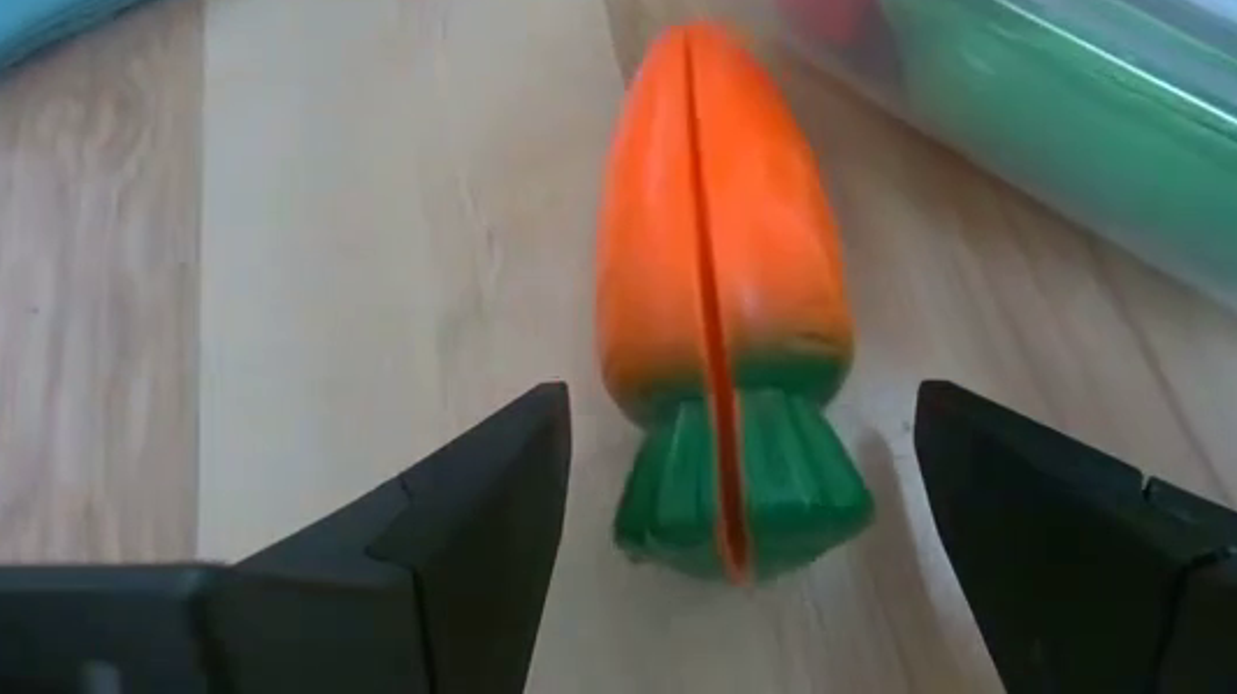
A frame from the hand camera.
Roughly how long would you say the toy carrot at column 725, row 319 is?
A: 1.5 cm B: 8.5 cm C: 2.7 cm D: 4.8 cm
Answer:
B
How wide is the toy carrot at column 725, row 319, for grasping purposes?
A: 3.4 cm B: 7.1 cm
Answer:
A
